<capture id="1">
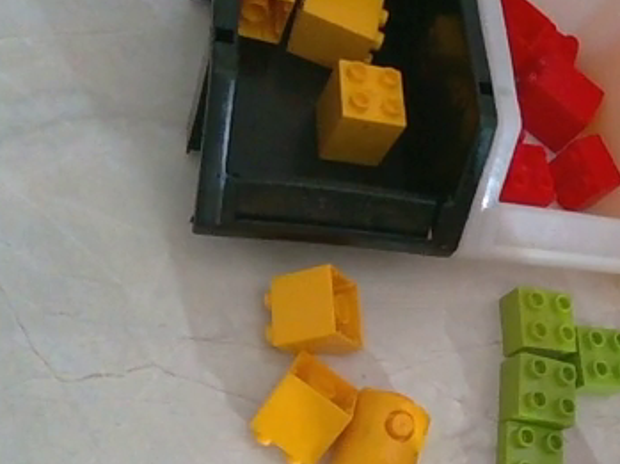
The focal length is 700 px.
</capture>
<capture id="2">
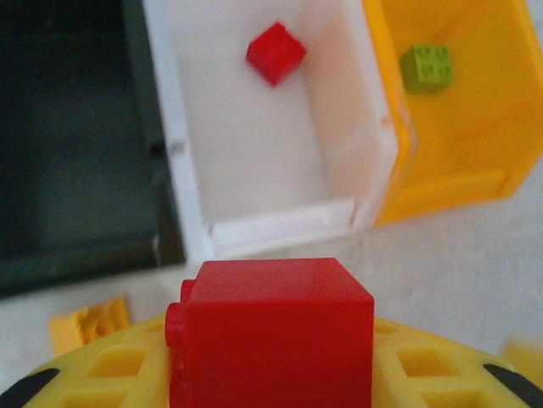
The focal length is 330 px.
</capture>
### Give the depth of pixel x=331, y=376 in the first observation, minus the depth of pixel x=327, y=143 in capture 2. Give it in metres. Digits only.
0.056

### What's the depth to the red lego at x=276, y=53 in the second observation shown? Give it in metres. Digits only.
0.236

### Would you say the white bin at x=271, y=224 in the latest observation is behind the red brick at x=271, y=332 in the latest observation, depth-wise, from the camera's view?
Yes

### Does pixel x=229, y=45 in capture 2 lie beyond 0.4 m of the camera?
No

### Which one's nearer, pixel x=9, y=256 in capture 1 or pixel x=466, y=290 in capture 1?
pixel x=9, y=256 in capture 1

